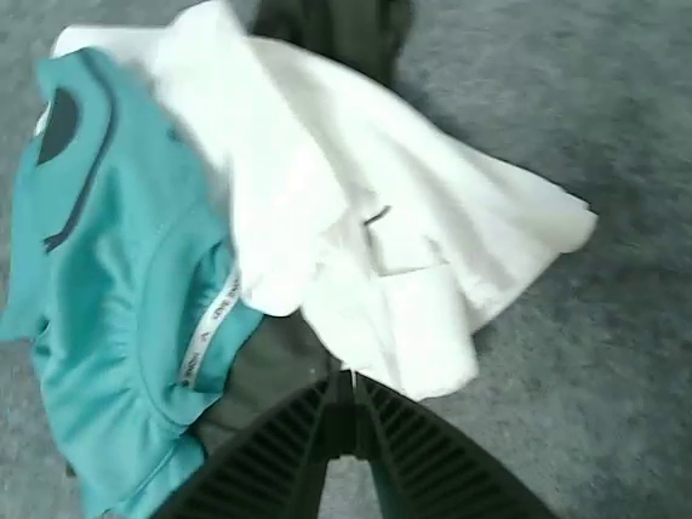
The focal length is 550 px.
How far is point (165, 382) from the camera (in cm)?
26.2
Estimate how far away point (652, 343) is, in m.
0.26
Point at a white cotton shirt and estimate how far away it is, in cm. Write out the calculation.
Pixel: (376, 224)
Endpoints: (241, 283), (359, 74)
Size in the image = sqrt((359 - 241)**2 + (283 - 74)**2) = 240 px
Physical size ~ 11.1 cm
Distance = focal length * physical size / size in the image = 550 * 11.1 / 240 = 25.4 cm
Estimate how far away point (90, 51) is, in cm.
25.2
